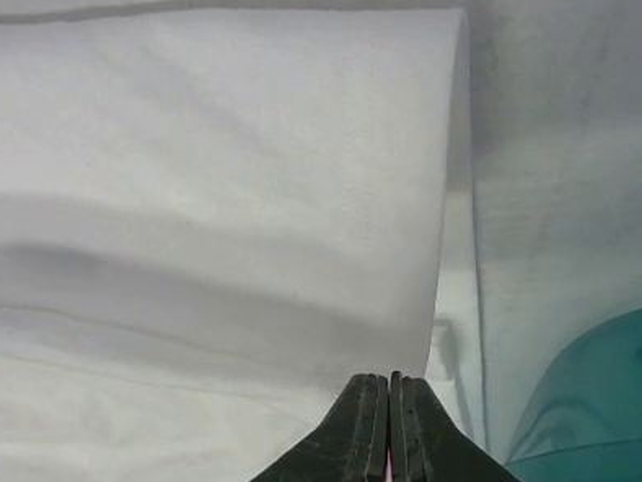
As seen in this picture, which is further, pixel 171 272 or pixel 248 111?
pixel 171 272

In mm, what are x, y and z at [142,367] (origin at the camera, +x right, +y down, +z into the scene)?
(-73, 53, 271)

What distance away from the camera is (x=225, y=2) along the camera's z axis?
6.75 inches

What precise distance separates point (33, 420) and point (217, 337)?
140mm

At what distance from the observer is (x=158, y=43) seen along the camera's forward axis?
18.2cm

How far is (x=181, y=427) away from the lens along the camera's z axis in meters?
0.303

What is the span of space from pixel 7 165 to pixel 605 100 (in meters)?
0.185

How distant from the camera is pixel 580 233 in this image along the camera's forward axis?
188mm

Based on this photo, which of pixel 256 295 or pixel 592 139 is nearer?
pixel 592 139

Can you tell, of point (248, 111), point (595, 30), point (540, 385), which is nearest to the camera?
point (595, 30)

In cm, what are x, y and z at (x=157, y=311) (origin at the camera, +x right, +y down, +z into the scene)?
(-6.2, 2.7, 25.0)

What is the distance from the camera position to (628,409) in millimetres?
190

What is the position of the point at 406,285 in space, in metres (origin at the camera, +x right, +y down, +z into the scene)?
(0.028, 0.015, 0.210)

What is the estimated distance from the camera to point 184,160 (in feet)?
0.667

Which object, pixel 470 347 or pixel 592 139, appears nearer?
pixel 592 139

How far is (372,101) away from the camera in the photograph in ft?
0.571

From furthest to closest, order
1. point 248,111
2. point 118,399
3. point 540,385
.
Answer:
point 118,399, point 540,385, point 248,111

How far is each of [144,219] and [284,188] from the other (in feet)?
0.179

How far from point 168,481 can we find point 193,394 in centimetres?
8.8

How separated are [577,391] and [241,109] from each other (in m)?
0.138

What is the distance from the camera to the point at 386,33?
0.165m

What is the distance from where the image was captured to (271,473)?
8.3 cm

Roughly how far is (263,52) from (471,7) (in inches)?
2.16
